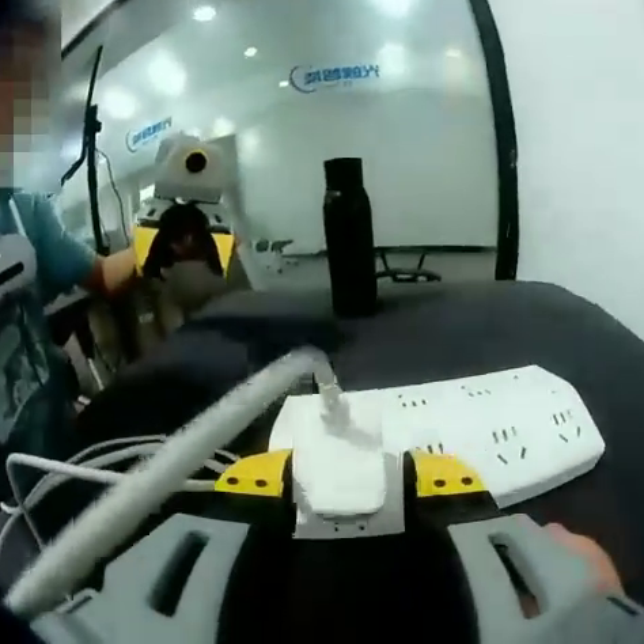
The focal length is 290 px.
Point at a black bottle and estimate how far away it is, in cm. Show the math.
Position in the image: (348, 226)
Edge pixels: (326, 239), (372, 235)
Span in pixels = √((372 - 326)² + (239 - 235)²) = 46 px
Physical span ≈ 5.9 cm
Depth = focal length · physical span / span in pixels = 290 · 5.9 / 46 = 37.2 cm
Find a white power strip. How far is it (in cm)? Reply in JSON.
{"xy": [521, 425], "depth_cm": 14.1}
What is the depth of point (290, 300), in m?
0.48
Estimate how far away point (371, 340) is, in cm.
32.7
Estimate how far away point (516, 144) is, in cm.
53.1
